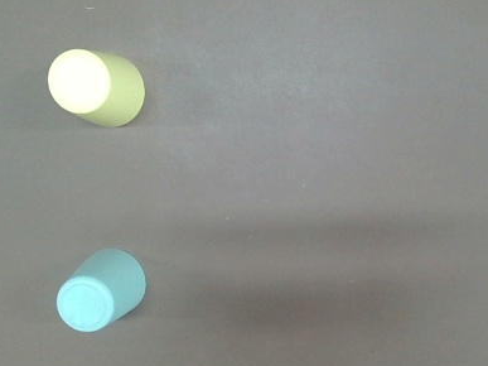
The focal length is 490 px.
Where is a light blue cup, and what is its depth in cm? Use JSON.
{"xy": [106, 288], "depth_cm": 46.6}
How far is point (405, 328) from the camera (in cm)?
55.8
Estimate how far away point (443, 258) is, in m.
0.545
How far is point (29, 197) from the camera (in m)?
0.536
